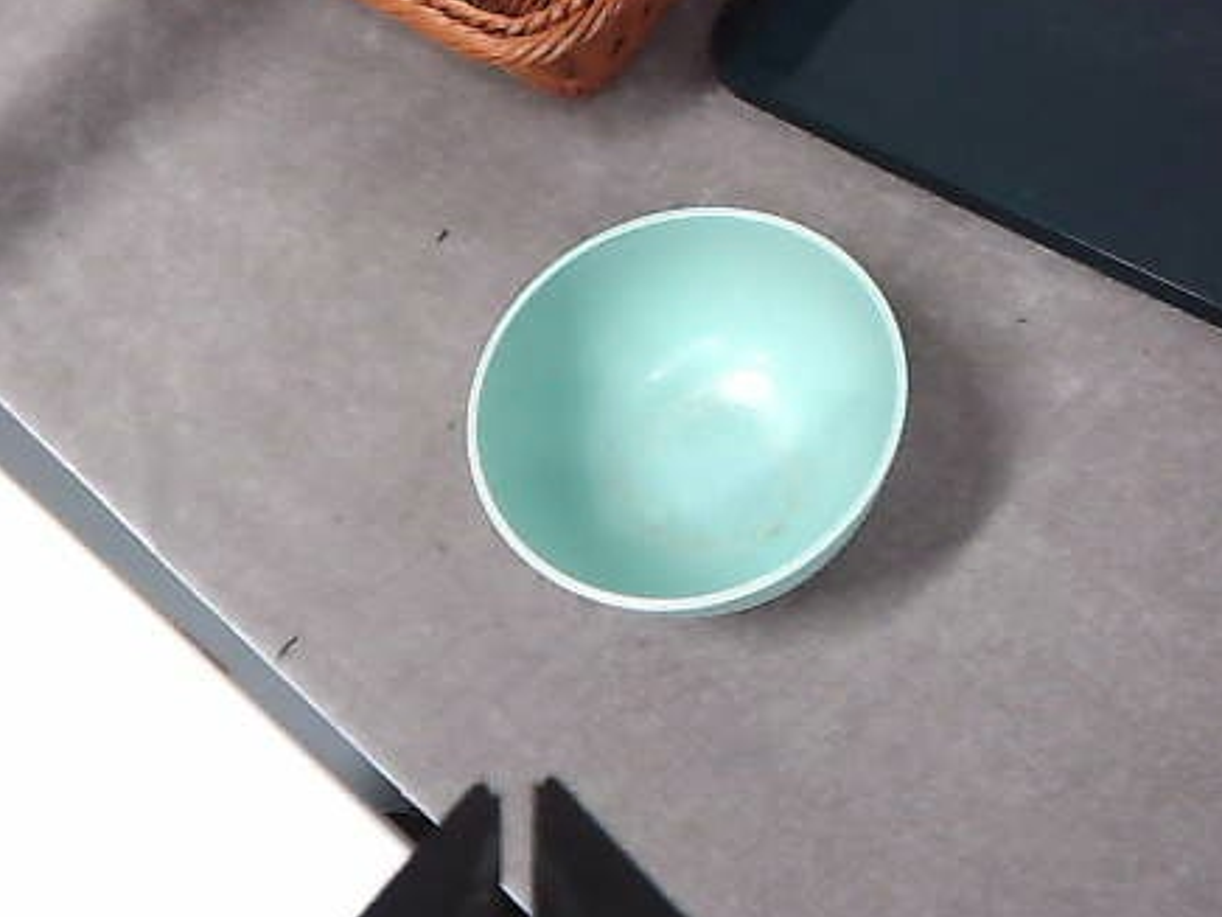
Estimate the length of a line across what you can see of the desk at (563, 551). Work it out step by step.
Actual span ~ 24.6 cm
Opposite edges: (407, 784), (833, 152)
Span in pixels = sqrt((833 - 407)**2 + (784 - 152)**2) = 762 px
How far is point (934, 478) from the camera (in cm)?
36.7
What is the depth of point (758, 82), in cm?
42.9
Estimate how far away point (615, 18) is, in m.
0.395
